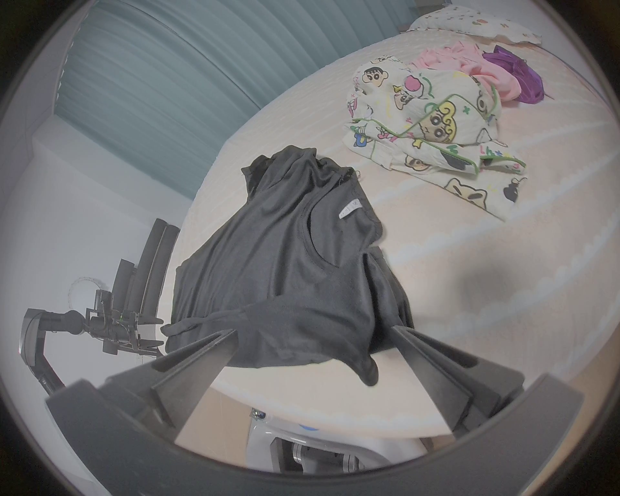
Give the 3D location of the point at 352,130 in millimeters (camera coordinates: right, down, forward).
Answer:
(70, -189, 231)

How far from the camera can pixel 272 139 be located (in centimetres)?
48.4

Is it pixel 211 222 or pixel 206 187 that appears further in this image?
pixel 206 187

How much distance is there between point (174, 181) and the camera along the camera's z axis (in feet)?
5.95

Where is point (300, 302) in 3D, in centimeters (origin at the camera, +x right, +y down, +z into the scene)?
(-0.9, 5.5, 16.6)

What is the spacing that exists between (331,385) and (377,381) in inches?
1.83

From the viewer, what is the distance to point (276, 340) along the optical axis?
17.4 cm

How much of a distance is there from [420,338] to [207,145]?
2.15 metres

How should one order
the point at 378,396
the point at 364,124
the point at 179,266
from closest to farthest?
the point at 378,396 < the point at 364,124 < the point at 179,266

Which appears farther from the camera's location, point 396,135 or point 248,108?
point 248,108

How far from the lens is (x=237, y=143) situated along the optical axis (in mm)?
805

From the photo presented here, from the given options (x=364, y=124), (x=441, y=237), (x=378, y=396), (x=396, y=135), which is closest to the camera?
(x=378, y=396)

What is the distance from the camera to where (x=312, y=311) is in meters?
0.15

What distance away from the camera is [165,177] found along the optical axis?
1.71 meters

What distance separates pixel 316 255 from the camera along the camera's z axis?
20.3cm

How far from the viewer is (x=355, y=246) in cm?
17.8

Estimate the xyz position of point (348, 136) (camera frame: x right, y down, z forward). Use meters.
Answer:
(0.065, -0.188, 0.244)

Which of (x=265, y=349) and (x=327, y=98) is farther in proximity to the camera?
(x=327, y=98)

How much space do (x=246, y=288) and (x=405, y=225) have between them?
23.5 cm

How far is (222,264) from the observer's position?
32.1cm

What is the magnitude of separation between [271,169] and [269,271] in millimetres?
217

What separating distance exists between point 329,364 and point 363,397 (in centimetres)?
4.5

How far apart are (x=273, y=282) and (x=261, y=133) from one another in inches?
26.11
